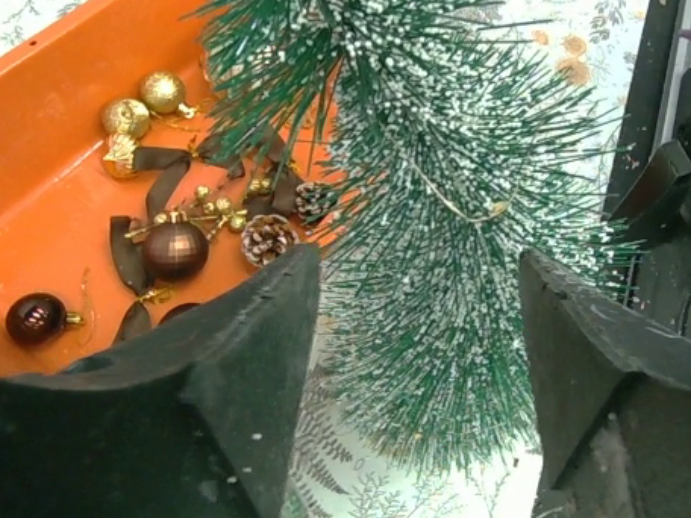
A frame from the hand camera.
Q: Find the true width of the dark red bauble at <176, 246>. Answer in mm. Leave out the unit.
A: 47
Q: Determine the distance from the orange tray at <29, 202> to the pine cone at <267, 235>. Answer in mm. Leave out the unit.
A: 206
